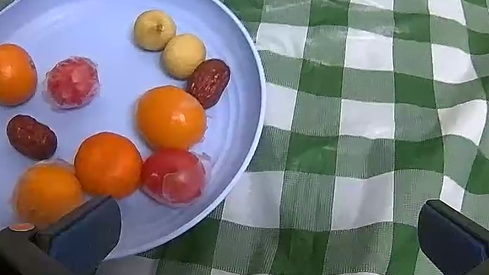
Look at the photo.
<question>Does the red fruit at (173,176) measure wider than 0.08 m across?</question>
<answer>no</answer>
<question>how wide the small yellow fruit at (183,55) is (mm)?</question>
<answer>29 mm</answer>
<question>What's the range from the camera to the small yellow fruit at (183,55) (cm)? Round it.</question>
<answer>28 cm</answer>
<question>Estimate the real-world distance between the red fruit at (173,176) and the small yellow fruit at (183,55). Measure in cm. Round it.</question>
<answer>8 cm</answer>
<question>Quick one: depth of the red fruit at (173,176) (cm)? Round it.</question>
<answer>23 cm</answer>
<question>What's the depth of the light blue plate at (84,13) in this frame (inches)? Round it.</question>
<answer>12 in</answer>
